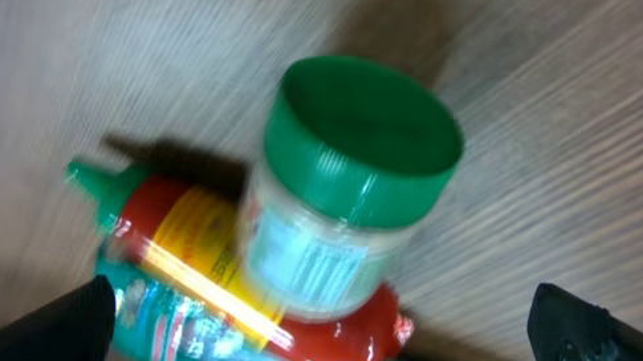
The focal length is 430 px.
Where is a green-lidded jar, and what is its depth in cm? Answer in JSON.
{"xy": [362, 134], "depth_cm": 12.8}
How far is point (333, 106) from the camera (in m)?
0.13
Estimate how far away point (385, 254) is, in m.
0.14
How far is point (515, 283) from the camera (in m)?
0.23
